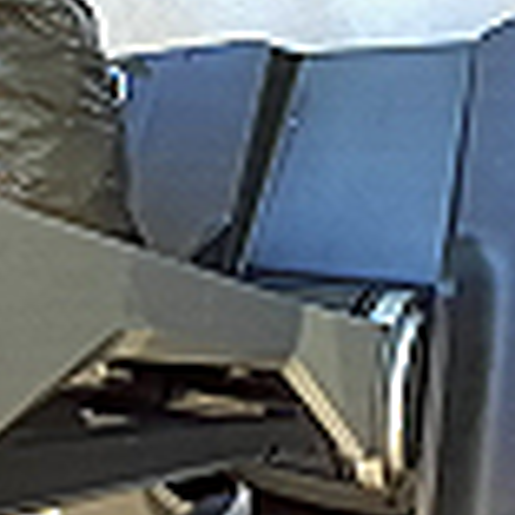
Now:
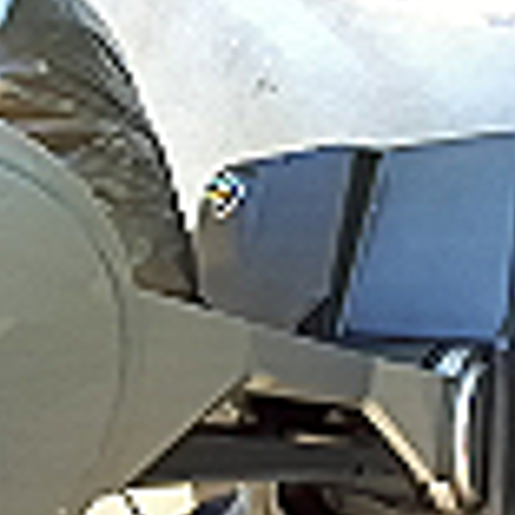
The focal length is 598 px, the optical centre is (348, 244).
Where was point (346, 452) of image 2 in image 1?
[258, 430]
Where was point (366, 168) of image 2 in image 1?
[285, 70]
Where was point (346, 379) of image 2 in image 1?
[266, 334]
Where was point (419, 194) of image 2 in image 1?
[345, 108]
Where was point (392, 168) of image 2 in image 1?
[312, 76]
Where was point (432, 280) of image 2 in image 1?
[357, 210]
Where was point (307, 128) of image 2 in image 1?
[208, 32]
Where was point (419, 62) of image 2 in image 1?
out of view
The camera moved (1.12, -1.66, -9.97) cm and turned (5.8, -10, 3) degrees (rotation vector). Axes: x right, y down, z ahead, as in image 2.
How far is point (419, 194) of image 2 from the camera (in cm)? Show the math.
Match in image 1: (345, 108)
Lens distortion: small
Without the rotation = (345, 108) rotated by (-5.8, 10, -3) degrees = (444, 167)
Shift in y = 167 - 194 = -27 px
Pixels from centre = 167 - 244 = -77 px
Depth = (focal length * move down - pixels from centre * move ahead) / shift = (598 * (-1.66) - (-77) * (-9.97)) / (-27) = (-992.68 - 767.69) / (-27) = -1760.37 / (-27) = 65.2 cm
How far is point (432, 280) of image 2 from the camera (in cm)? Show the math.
Match in image 1: (357, 210)
Lens distortion: small
Without the rotation = (357, 210) rotated by (-5.8, 10, -3) degrees = (463, 267)
Shift in x = 463 - 432 = 31 px
Pixels from centre = 463 - 348 = 115 px
Depth = (focal length * move right - pixels from centre * move ahead) / shift = (598 * 1.12 - 115 * (-9.97)) / 31 = (669.76 - (-1146.55)) / 31 = 1816.31 / 31 = 58.6 cm
